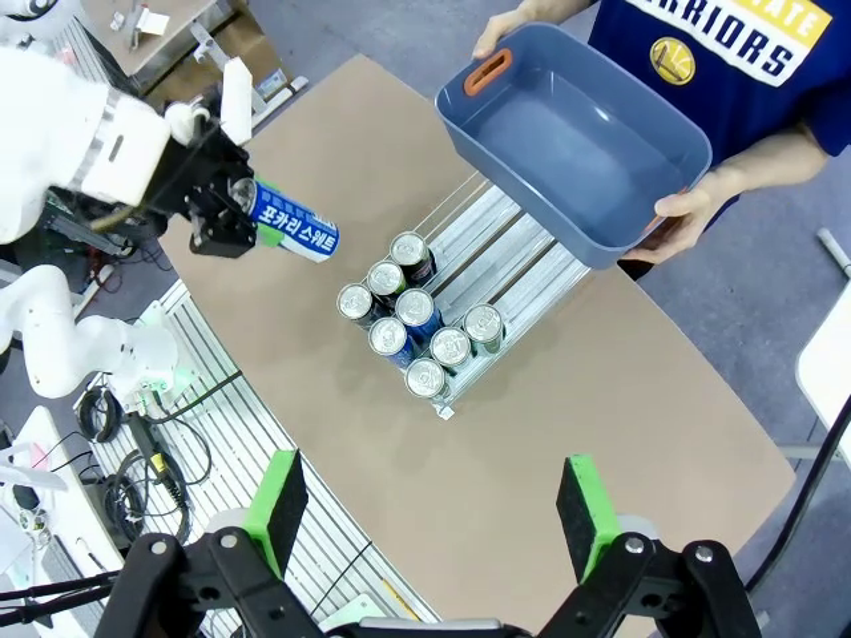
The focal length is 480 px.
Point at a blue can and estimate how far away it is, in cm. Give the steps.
Pixel: (418, 313)
Edges: (405, 325), (434, 304)
Span in pixels = √((434 − 405)² + (325 − 304)²) = 36 px
True span ≈ 4.7 cm
Depth = focal length × true span / span in pixels = 480 × 4.7 / 36 = 62.7 cm
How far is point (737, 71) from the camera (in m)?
0.428
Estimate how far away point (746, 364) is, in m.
1.486
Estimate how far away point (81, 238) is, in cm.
169.7
